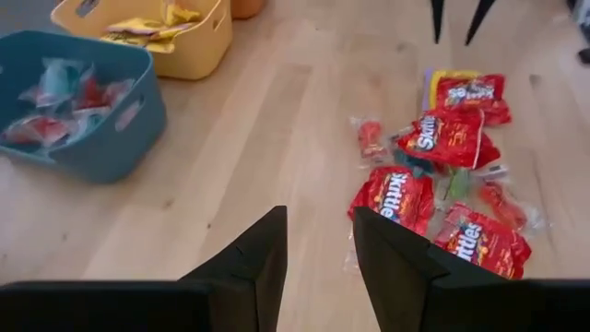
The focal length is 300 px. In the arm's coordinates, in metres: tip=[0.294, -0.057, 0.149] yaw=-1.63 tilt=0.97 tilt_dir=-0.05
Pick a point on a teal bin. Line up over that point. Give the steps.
Teal bin: pixel (99, 158)
Going straight down, the gripper lands at: (313, 310)
Error right in the image: about -0.196 m
Error up in the image: about 0.120 m
Image right, in the arm's axes = (cos(yaw), sin(yaw)) = (cos(-1.63), sin(-1.63)) = (-0.059, -0.998)
Image up, in the arm's axes = (-sin(yaw), cos(yaw)) = (0.998, -0.059)
Move = error right * image right + error up * image up = -0.196 * (-0.059, -0.998) + 0.120 * (0.998, -0.059) = (0.131, 0.189) m
Goal = tip + move = (0.294, -0.057) + (0.131, 0.189) = (0.425, 0.132) m
Distance to move = sqrt(0.131^2 + 0.189^2) = 0.230 m
Lined up already (within 0.02 m)? 0.230 >= 0.02, so no
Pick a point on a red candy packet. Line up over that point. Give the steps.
Red candy packet: pixel (396, 194)
Going straight down, the gripper lands at: (313, 310)
Error right in the image: about 0.077 m
Error up in the image: about 0.091 m
Image right, in the arm's axes = (cos(yaw), sin(yaw)) = (cos(-1.63), sin(-1.63)) = (-0.059, -0.998)
Image up, in the arm's axes = (-sin(yaw), cos(yaw)) = (0.998, -0.059)
Move = error right * image right + error up * image up = 0.077 * (-0.059, -0.998) + 0.091 * (0.998, -0.059) = (0.086, -0.082) m
Goal = tip + move = (0.294, -0.057) + (0.086, -0.082) = (0.380, -0.139) m
Distance to move = sqrt(0.086^2 + (-0.082)^2) = 0.119 m
Lined up already (within 0.02 m)? 0.119 >= 0.02, so no
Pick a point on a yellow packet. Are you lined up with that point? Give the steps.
Yellow packet: pixel (441, 74)
Going straight down, the gripper lands at: (313, 310)
Error right in the image: about 0.174 m
Error up in the image: about 0.278 m
Image right, in the arm's axes = (cos(yaw), sin(yaw)) = (cos(-1.63), sin(-1.63)) = (-0.059, -0.998)
Image up, in the arm's axes = (-sin(yaw), cos(yaw)) = (0.998, -0.059)
Move = error right * image right + error up * image up = 0.174 * (-0.059, -0.998) + 0.278 * (0.998, -0.059) = (0.267, -0.190) m
Goal = tip + move = (0.294, -0.057) + (0.267, -0.190) = (0.561, -0.247) m
Distance to move = sqrt(0.267^2 + (-0.190)^2) = 0.328 m
Lined up (within 0.02 m)? 0.328 >= 0.02, so no
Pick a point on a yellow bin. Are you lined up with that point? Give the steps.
Yellow bin: pixel (201, 42)
Going straight down, the gripper lands at: (313, 310)
Error right in the image: about -0.130 m
Error up in the image: about 0.291 m
Image right, in the arm's axes = (cos(yaw), sin(yaw)) = (cos(-1.63), sin(-1.63)) = (-0.059, -0.998)
Image up, in the arm's axes = (-sin(yaw), cos(yaw)) = (0.998, -0.059)
Move = error right * image right + error up * image up = -0.130 * (-0.059, -0.998) + 0.291 * (0.998, -0.059) = (0.298, 0.113) m
Goal = tip + move = (0.294, -0.057) + (0.298, 0.113) = (0.592, 0.056) m
Distance to move = sqrt(0.298^2 + 0.113^2) = 0.319 m
Lined up (within 0.02 m)? 0.319 >= 0.02, so no
